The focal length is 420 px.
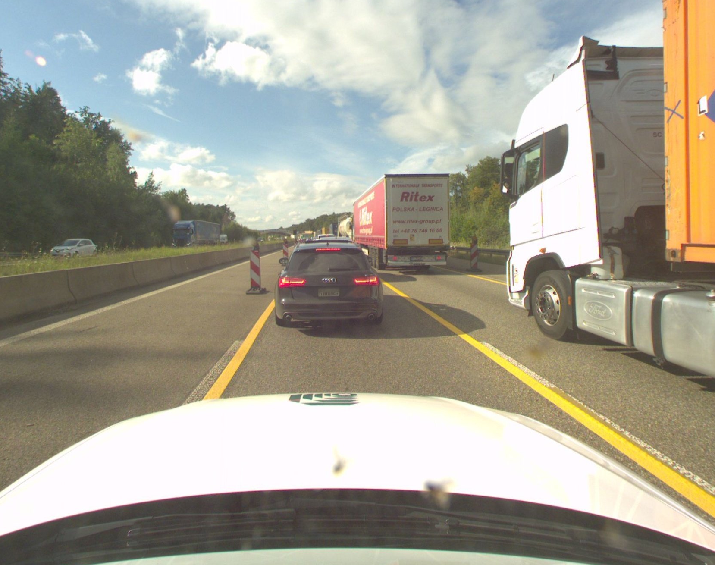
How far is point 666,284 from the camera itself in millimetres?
4882

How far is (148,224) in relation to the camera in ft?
201

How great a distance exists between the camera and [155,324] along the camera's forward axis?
23.7 feet

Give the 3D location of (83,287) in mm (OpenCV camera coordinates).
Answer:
(-7125, 151, 10274)

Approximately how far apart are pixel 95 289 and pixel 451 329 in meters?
9.39

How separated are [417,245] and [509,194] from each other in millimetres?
9540

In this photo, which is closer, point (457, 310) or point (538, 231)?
point (538, 231)

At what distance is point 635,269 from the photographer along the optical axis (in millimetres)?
5769

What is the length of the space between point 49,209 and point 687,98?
49.6 metres

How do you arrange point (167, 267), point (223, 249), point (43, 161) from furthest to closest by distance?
1. point (43, 161)
2. point (223, 249)
3. point (167, 267)

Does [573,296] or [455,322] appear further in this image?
[455,322]

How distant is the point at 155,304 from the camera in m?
9.37

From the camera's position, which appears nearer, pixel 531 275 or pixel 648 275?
pixel 648 275

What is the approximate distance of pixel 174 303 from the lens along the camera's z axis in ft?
31.6

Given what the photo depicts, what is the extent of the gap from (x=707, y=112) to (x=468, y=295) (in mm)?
7537

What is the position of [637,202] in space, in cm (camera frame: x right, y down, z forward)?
(350, -103, 559)

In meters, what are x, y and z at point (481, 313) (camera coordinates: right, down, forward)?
(2.33, 0.56, 8.52)

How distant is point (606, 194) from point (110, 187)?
57.6 m

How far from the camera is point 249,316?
8092 millimetres

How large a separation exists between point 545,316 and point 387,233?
10365 millimetres

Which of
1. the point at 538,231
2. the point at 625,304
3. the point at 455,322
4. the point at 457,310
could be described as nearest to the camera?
the point at 625,304

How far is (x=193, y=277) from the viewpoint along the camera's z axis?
1615 centimetres

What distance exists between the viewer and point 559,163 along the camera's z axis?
586cm
